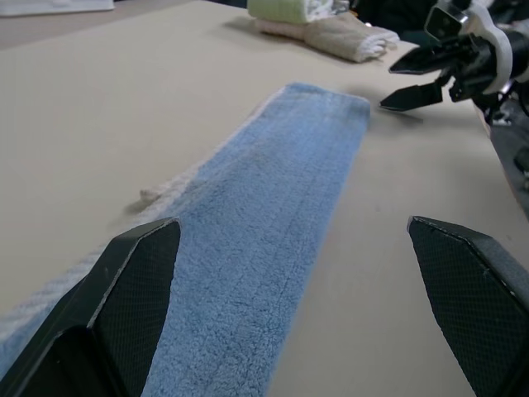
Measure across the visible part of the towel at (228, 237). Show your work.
Actual size: about 10.7 cm
Opposite edges: (149, 207), (311, 269)
Apparent size = sqrt((311 - 149)^2 + (269 - 207)^2) = 173 px
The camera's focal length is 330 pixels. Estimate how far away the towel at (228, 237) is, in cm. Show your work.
Depth = focal length * actual size / apparent size = 330 * 10.7 / 173 = 20.4 cm
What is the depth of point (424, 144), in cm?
33.7
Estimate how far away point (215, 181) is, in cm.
22.9
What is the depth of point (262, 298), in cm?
16.1
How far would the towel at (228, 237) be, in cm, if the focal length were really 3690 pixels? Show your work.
Depth = focal length * actual size / apparent size = 3690 * 10.7 / 173 = 228.2 cm
